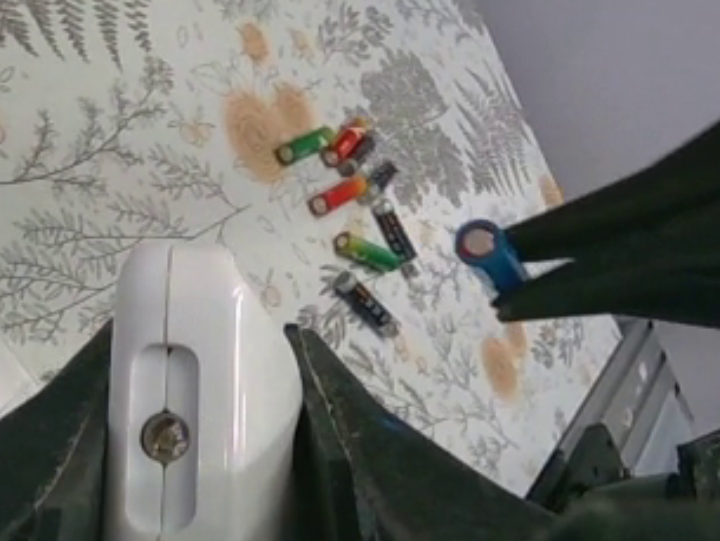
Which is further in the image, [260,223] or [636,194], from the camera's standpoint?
[260,223]

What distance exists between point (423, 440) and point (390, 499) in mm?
18

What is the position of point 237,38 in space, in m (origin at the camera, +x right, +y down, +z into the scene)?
(-0.059, -0.111, 0.436)

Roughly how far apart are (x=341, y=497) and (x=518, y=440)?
0.482 meters

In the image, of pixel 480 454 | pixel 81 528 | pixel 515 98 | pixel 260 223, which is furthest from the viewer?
pixel 515 98

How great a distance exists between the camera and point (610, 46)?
75.6 centimetres

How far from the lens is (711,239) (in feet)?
0.648

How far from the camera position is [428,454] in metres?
0.094

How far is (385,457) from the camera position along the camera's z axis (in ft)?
0.301

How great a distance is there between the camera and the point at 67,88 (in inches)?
12.92

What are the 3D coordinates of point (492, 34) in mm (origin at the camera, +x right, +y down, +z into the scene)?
(108, -198, 791)

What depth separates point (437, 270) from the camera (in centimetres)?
53.5

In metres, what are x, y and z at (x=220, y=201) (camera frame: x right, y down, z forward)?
(-0.059, -0.029, 0.386)

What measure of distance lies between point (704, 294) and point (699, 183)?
35mm

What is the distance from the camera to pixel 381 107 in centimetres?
53.9

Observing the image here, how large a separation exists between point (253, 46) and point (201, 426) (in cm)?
37.5

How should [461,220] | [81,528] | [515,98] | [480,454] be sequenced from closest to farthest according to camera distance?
[81,528]
[480,454]
[461,220]
[515,98]

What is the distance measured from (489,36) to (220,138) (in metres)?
0.396

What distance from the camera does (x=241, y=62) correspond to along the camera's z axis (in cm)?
43.3

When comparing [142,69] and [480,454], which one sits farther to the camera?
[480,454]

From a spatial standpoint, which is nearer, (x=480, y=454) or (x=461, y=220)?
(x=480, y=454)

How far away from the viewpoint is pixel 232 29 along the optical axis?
1.424 ft

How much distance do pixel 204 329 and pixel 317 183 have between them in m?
0.361
